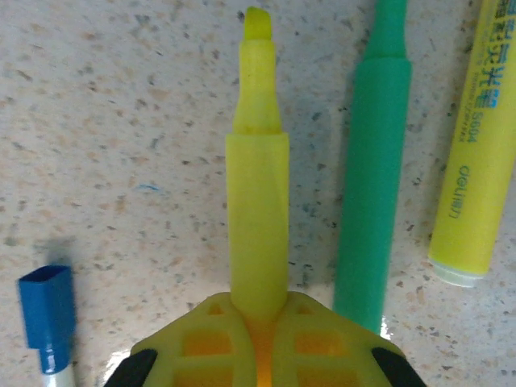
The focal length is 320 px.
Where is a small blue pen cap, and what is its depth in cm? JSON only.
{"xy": [47, 310], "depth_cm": 10.0}
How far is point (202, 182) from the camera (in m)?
0.10
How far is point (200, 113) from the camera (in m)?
0.10
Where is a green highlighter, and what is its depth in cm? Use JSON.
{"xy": [372, 176], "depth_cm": 8.5}
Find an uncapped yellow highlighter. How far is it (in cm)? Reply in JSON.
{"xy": [258, 201], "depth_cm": 7.1}
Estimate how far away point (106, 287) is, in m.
0.11
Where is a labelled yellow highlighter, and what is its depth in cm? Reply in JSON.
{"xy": [472, 137], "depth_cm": 8.4}
